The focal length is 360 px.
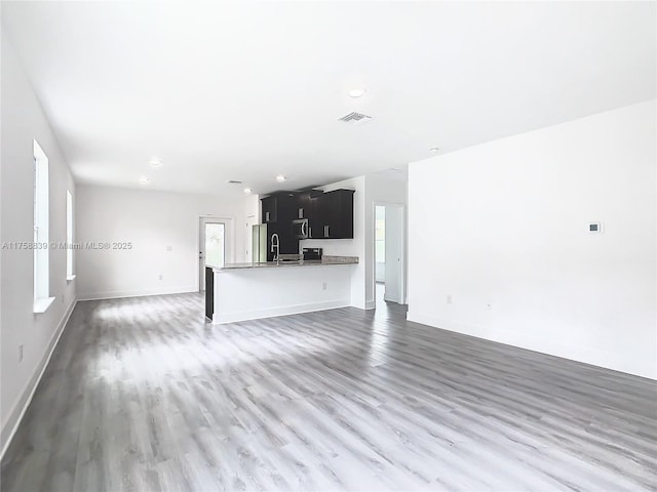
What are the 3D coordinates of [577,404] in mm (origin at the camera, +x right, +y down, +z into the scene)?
(1941, 1236, 2771)

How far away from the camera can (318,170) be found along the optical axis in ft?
20.3

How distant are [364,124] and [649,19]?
7.46 feet

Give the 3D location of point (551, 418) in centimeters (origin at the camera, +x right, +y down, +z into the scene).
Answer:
(159, 123, 254)

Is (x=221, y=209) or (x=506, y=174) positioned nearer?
(x=506, y=174)

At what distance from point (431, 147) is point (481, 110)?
130cm

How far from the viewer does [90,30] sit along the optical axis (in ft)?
7.05

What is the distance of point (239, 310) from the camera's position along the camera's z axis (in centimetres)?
567

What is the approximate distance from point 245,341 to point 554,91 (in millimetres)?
4148

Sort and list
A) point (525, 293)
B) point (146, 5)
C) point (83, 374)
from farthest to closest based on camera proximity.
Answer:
point (525, 293) → point (83, 374) → point (146, 5)

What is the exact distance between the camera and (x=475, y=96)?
3.07 m

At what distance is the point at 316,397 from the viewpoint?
9.45ft

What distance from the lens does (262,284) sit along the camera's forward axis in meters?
5.93

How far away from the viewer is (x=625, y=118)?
11.1 feet

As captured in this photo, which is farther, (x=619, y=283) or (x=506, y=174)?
(x=506, y=174)

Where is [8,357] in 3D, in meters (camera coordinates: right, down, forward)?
(-2.03, 0.71, 2.26)

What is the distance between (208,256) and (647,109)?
29.1ft

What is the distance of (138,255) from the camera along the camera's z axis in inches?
331

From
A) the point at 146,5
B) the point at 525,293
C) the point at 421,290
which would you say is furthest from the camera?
the point at 421,290

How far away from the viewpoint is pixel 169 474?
189 cm

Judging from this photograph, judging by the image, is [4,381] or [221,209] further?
[221,209]

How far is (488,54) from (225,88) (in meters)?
2.01

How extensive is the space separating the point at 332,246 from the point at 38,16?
19.5 ft
